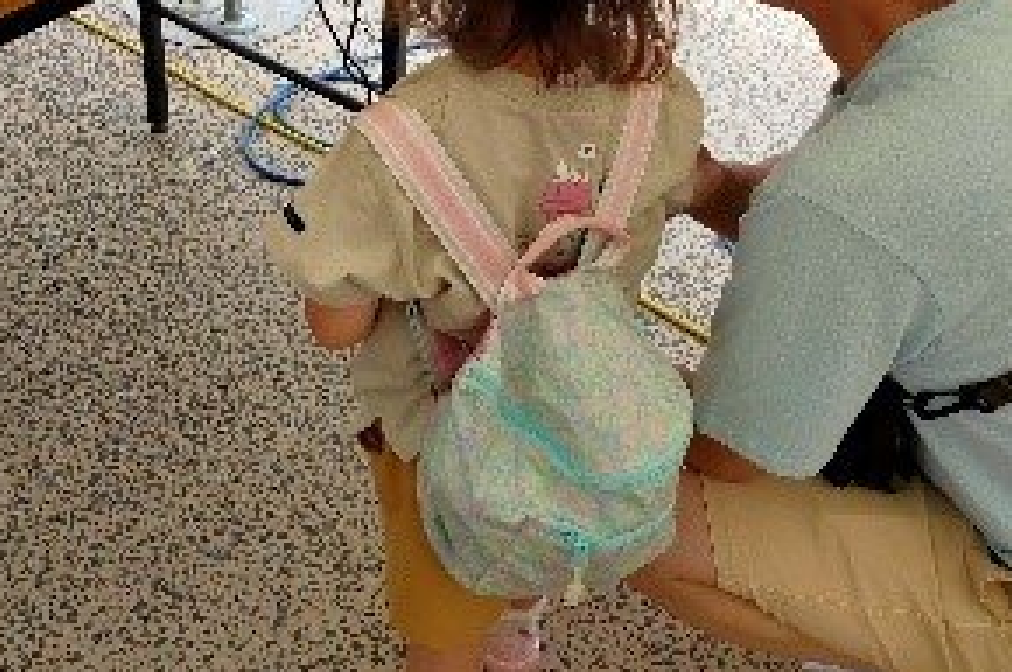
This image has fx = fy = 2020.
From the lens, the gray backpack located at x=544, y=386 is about 5.1ft away.
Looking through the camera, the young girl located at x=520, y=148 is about 5.3ft away.
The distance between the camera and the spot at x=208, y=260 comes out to 8.8ft.
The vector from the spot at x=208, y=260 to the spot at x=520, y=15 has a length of 3.9ft.
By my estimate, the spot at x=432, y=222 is 5.2ft from the camera.
